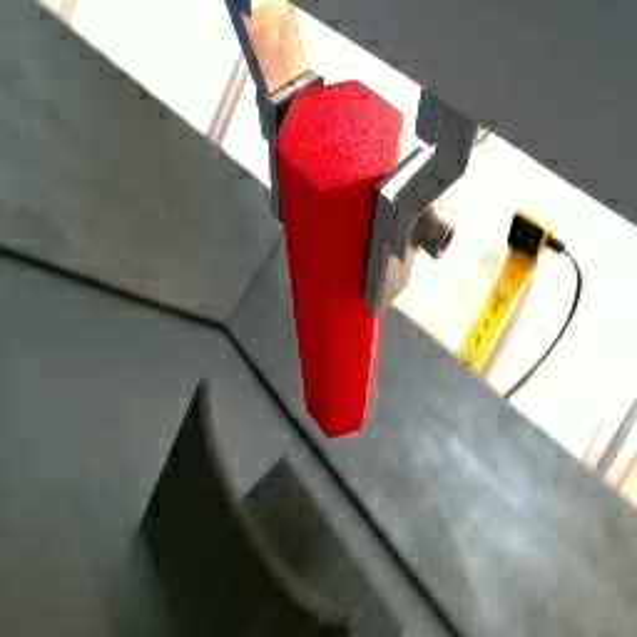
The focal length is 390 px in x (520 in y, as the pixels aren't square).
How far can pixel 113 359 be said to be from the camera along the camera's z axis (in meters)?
0.333

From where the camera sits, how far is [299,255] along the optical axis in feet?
0.470

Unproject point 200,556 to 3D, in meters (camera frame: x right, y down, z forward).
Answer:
(-0.055, 0.087, 0.192)

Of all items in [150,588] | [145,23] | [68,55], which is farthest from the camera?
[145,23]

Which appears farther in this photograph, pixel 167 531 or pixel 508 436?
pixel 508 436

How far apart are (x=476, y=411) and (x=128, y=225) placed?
42.9 cm

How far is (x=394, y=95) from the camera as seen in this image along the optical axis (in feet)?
2.526

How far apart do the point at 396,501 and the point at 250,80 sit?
89.0 cm

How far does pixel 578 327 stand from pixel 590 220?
115 mm

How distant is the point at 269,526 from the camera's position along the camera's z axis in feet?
0.886

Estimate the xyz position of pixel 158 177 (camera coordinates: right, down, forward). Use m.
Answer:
(-0.191, -0.134, 0.484)

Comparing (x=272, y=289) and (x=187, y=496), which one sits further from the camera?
(x=272, y=289)

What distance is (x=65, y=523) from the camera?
0.641 ft

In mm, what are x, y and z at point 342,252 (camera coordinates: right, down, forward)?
(10, -17, 130)

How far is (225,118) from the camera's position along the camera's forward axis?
1.004 metres

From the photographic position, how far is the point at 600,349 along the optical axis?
0.490 meters

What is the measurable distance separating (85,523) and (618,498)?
45.5cm

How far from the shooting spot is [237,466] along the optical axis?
326 mm

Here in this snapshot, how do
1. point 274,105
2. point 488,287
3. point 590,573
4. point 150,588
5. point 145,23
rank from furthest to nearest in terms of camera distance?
point 145,23, point 488,287, point 590,573, point 150,588, point 274,105

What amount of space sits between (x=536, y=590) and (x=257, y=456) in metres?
0.258

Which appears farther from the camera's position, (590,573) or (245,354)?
(245,354)

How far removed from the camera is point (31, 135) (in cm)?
37.3

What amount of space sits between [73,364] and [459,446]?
0.370 metres
